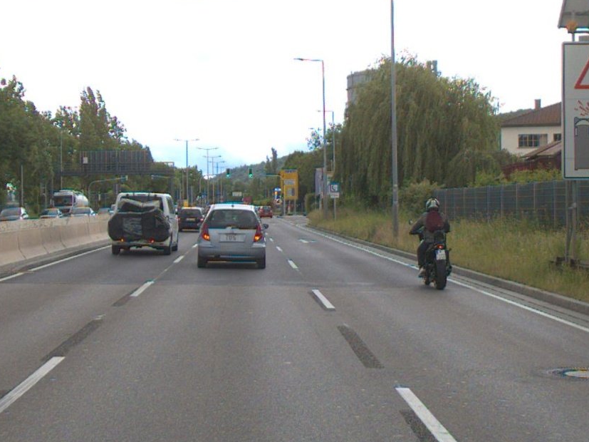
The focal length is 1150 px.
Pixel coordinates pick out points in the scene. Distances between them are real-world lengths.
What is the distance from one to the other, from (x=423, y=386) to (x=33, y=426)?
11.8 feet

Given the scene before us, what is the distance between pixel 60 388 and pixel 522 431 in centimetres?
396

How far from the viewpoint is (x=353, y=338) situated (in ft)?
45.0

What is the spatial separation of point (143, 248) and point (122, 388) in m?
25.1

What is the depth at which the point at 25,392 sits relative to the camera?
9.54m

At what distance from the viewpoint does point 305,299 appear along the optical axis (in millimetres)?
19448

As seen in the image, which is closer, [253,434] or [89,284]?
[253,434]

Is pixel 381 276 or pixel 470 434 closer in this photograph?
pixel 470 434

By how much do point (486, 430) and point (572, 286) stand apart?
12.0 metres

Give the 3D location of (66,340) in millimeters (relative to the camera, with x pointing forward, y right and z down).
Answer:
(13280, -2635, 1317)

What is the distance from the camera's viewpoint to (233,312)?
1690 centimetres

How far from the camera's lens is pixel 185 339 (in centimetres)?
1337

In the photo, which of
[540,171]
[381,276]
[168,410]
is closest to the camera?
[168,410]

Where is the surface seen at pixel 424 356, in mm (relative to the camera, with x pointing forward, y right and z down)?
(12328, 1387, 1373)

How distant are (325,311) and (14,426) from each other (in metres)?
9.64

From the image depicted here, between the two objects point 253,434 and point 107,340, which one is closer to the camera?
point 253,434

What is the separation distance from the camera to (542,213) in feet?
120

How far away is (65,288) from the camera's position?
70.9 ft

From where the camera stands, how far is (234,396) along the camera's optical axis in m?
9.46

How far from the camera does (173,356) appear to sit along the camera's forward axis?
11.9m

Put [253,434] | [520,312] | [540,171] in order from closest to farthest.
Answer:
[253,434], [520,312], [540,171]

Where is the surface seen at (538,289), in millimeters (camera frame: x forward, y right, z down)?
(20633, 4356, 1174)

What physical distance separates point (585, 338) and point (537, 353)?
182 centimetres
